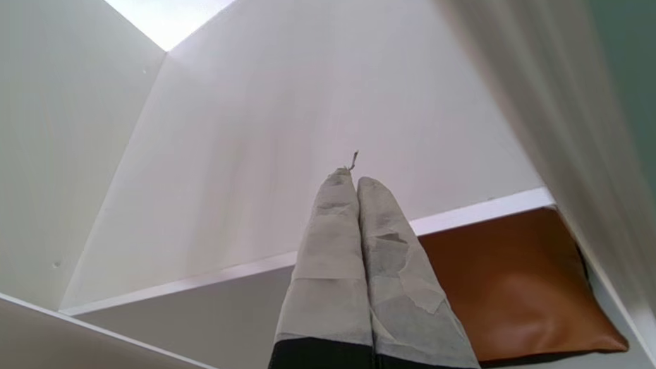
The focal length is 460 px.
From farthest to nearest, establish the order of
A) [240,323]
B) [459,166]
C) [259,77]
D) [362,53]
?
[240,323], [259,77], [362,53], [459,166]

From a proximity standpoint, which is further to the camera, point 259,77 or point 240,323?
point 240,323

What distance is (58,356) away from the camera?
0.541m

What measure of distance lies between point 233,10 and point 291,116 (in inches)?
12.34

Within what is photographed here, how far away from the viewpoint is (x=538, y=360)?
0.561 metres

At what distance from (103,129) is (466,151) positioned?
1.805ft

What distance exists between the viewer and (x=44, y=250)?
0.549m

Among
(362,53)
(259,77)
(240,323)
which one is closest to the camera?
(362,53)

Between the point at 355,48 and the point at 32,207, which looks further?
the point at 32,207

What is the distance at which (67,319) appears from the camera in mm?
556

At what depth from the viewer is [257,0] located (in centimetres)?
60.5

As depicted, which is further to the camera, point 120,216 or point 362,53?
point 120,216

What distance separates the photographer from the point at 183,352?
2.147 ft

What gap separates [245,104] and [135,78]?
1.008ft

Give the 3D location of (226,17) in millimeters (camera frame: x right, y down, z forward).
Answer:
(-146, -236, 655)

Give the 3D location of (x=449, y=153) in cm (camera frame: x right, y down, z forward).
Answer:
(7.3, -1.9, 27.9)

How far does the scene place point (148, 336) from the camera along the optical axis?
61.9 cm

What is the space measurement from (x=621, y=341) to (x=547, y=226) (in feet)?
0.525

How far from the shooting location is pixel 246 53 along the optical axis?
0.547m

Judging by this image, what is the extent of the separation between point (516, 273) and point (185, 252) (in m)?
0.394

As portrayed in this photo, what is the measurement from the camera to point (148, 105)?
0.693 metres

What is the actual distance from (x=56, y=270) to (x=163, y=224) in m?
0.196

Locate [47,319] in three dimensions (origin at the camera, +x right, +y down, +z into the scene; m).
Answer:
(-0.352, 0.169, 0.543)
